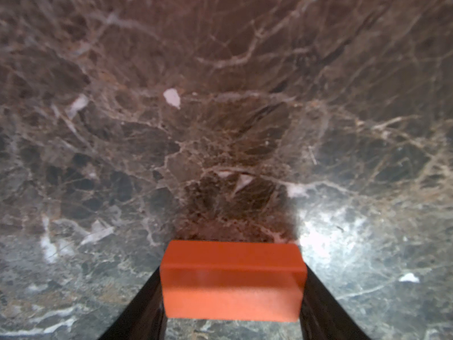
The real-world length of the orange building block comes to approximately 5.9 cm.
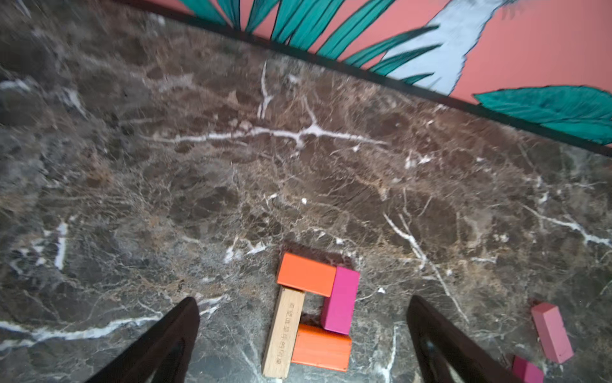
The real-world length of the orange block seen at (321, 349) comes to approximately 5.9 cm.
